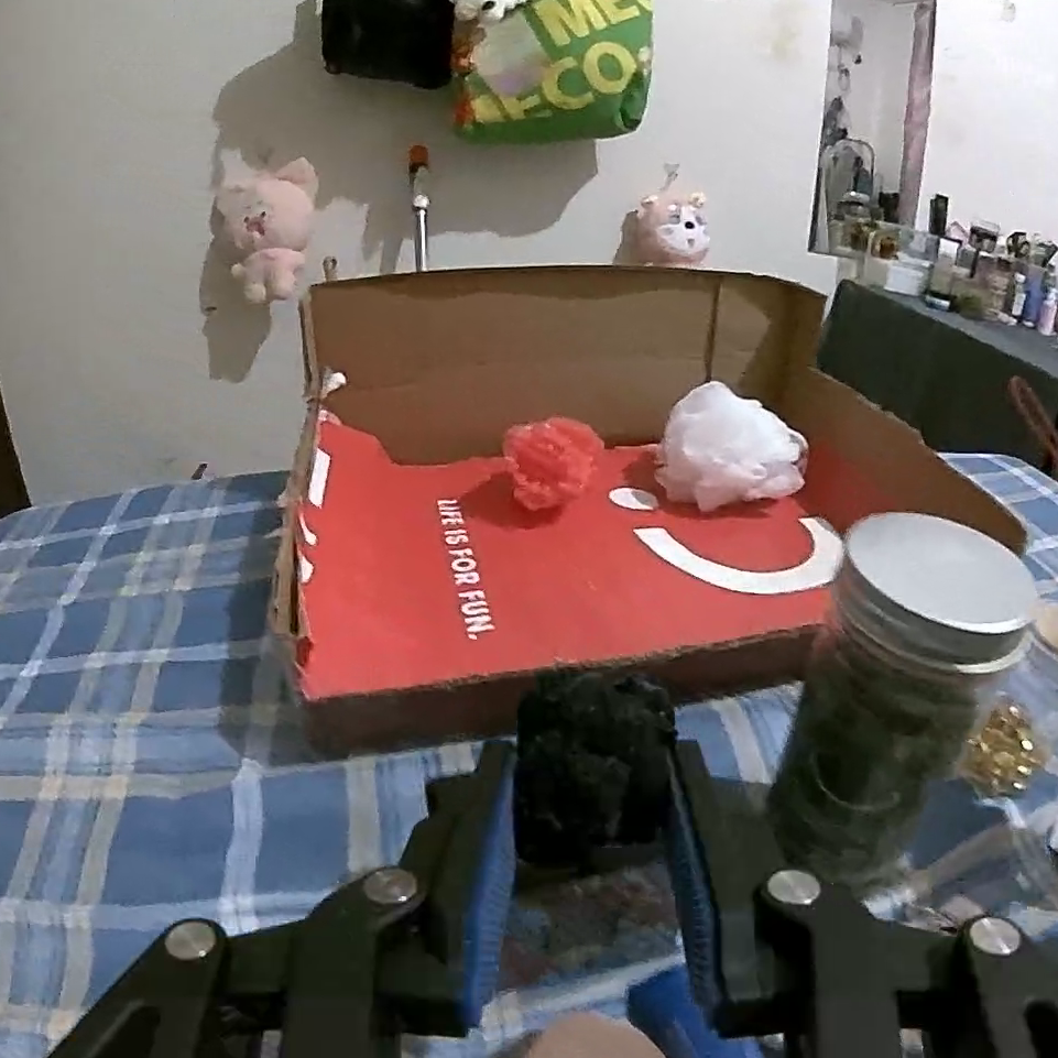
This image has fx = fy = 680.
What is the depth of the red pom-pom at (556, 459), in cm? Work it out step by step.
Physical size: about 5.1 cm
Edges: (546, 420), (567, 501)
Size in pixels = sqrt((567 - 546)^2 + (501 - 420)^2) = 84 px
Distance from the camera = focal length * physical size / size in pixels = 680 * 5.1 / 84 = 41.3 cm
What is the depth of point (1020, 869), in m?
0.217
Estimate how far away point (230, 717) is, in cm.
26.5
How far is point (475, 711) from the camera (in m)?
0.254
